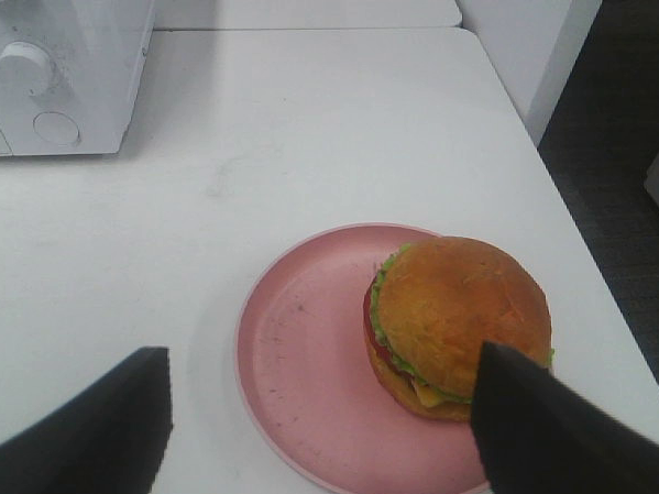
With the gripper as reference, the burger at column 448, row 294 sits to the right.
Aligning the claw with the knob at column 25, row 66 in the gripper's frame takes 215 millimeters to the left and 47 millimeters up.
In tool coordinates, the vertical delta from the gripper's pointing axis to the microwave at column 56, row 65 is 47 millimeters up.
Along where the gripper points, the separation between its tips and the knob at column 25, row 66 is 339 millimeters.
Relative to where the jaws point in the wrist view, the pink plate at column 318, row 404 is 160 millimeters down.
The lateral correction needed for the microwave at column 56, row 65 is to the left.
